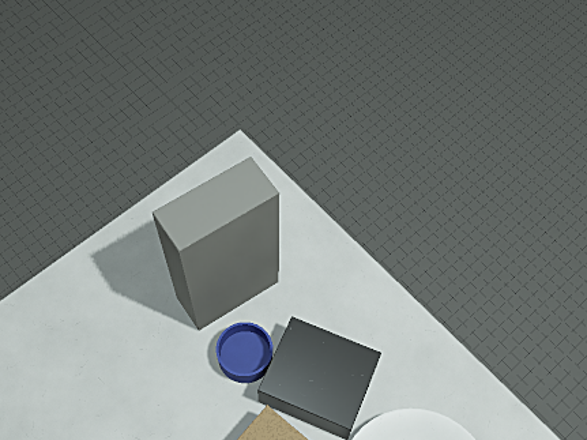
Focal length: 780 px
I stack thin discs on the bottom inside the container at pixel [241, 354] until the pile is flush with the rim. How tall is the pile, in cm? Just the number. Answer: 2.2
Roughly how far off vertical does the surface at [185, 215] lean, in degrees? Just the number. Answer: 90
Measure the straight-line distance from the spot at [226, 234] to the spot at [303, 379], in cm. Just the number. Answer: 18.8
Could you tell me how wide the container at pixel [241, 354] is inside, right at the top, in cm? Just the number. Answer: 5.7
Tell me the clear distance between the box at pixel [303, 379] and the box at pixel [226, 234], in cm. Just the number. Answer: 5.9
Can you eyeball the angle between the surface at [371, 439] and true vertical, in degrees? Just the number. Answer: 62
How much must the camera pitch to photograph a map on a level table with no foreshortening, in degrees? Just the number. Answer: 29
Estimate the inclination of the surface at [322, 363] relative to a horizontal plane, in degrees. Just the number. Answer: 0
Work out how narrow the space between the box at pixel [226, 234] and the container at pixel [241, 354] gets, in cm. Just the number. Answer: 2.5
